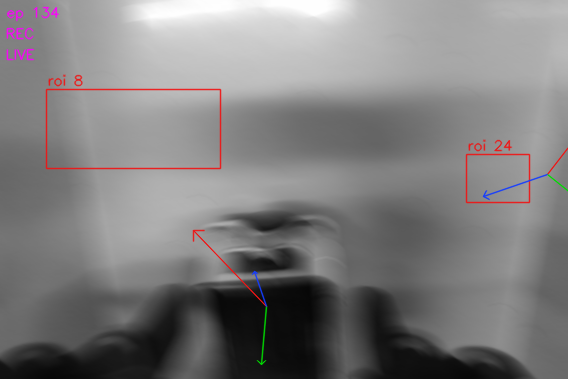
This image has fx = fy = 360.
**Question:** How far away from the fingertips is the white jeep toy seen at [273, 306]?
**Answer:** 3.8 centimeters

